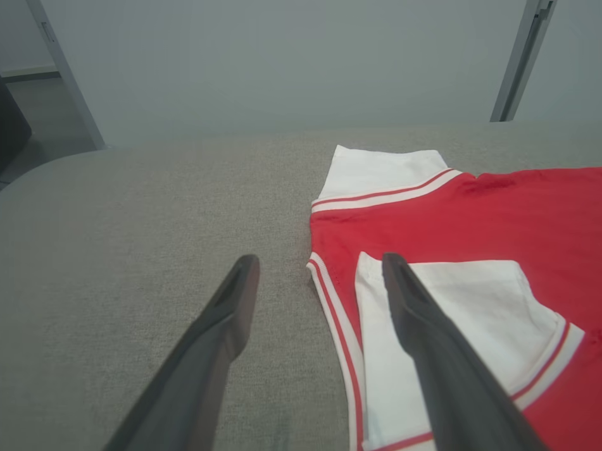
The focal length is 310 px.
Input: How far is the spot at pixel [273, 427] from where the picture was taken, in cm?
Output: Roughly 17.3 centimeters.
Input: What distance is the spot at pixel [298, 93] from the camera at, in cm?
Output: Roughly 70.4 centimeters.
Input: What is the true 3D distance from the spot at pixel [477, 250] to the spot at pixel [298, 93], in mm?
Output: Roughly 578 millimeters.
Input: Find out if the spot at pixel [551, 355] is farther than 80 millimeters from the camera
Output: Yep.
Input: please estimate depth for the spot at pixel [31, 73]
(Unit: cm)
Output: Roughly 246.7 centimeters.
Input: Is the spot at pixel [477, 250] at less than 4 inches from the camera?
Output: Nope.
